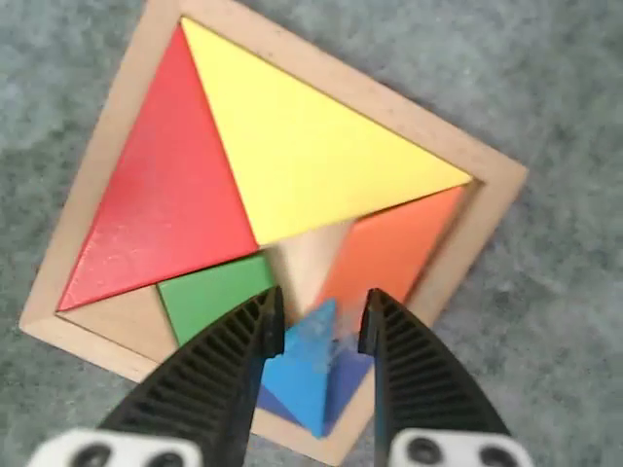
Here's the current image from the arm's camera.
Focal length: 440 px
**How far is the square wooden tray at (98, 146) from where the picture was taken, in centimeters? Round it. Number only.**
13

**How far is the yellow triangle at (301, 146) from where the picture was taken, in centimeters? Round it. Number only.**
13

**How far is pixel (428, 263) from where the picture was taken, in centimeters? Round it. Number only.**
14

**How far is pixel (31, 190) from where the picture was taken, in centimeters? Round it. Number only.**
14

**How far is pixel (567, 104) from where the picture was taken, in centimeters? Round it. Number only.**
14

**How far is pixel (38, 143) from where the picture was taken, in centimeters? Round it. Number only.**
14

